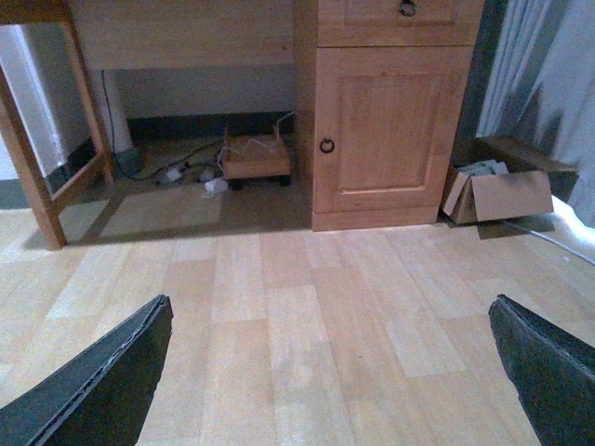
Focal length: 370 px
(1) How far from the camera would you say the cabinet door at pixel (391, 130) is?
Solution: About 106.3 cm.
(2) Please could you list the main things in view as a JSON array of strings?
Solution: ["wooden desk", "wooden cabinet", "cardboard box", "cables", "small wooden stand on wheels", "curtain", "wood-look floor", "gripper fingers"]
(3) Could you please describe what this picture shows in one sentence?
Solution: A low view across a light wood-look floor shows a wooden desk with a cabinet, cables and a small wheeled stand beneath it, an open cardboard box to the right, and dark gripper fingers at the lower edges.
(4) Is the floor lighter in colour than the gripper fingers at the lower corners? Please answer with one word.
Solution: Yes
